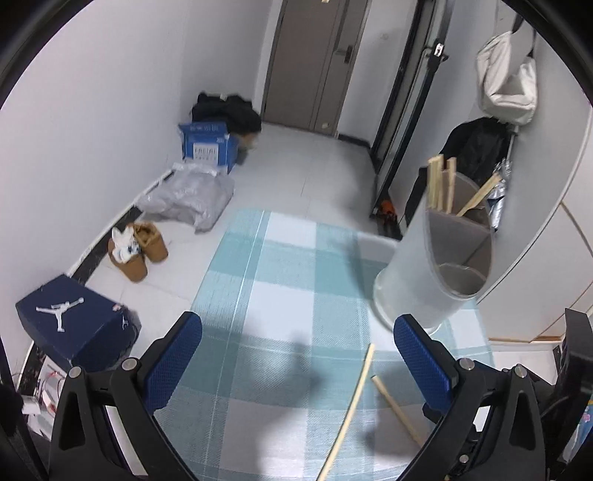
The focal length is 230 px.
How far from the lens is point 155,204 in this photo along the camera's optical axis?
779 millimetres

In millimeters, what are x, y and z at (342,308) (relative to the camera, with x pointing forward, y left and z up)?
(270, -57, -68)

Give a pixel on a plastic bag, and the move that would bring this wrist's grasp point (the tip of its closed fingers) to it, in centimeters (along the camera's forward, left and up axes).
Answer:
[189, 197], offset (69.7, 42.5, 25.4)

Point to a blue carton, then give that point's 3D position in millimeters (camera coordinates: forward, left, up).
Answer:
[208, 146], at (1113, 488, 592)

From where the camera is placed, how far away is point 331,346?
9.11 inches

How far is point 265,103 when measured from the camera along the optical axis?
2121 millimetres

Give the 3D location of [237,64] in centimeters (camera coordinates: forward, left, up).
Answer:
(133.5, 47.0, 152.3)

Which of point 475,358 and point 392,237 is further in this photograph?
point 392,237

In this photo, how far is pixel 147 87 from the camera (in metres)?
0.618

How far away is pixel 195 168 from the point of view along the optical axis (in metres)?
1.052

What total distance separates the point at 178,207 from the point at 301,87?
1.993m

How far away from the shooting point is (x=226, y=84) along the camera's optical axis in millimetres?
1330

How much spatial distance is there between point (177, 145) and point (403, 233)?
1.275 metres

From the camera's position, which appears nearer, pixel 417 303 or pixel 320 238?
pixel 417 303

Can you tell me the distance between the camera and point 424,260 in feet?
0.611

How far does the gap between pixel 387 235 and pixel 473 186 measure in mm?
935

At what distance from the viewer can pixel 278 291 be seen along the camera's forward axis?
269 mm

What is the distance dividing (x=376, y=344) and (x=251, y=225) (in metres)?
0.239

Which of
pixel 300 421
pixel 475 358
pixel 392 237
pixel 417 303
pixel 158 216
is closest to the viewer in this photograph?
pixel 300 421

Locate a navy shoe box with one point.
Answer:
[74, 322]
